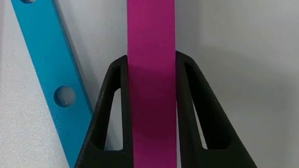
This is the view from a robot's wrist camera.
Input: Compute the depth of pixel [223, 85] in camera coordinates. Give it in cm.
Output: 13.3
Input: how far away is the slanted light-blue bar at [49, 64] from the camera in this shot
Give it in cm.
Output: 12.6
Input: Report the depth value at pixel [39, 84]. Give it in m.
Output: 0.126
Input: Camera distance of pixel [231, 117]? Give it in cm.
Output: 13.3
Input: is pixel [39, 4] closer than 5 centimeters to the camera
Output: No
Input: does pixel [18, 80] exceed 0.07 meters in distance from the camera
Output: Yes
